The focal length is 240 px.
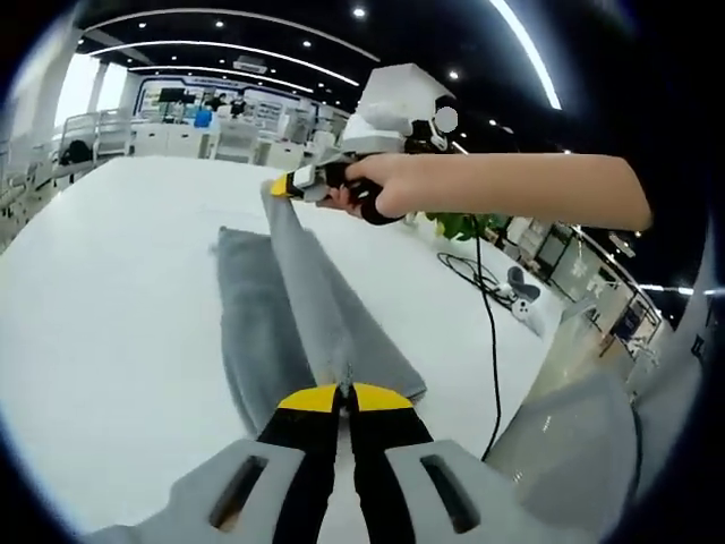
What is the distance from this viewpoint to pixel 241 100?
173.39 inches

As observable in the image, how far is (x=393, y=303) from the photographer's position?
1.316 feet

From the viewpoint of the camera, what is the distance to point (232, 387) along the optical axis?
0.583 ft

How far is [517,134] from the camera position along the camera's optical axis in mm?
3141

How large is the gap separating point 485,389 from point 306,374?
0.263 meters

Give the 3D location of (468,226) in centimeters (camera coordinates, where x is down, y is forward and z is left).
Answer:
(-15.8, 70.0, -36.4)

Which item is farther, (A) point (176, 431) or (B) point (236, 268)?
(B) point (236, 268)

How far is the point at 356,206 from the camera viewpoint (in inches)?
10.15

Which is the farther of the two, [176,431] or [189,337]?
[189,337]

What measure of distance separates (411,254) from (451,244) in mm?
430

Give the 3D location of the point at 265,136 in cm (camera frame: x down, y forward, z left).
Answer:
(-171.1, 246.6, 110.0)

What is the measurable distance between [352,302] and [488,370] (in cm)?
25.6

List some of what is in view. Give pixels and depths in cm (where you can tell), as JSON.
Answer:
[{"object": "white table", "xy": [112, 282]}, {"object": "grey towel", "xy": [272, 313], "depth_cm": 27.6}, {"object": "black cable", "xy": [489, 305]}]

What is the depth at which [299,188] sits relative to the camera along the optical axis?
0.268 meters

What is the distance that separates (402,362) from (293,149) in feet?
9.153

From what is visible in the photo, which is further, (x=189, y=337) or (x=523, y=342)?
(x=523, y=342)

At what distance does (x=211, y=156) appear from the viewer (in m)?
2.060

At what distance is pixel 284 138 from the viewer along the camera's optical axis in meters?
2.654
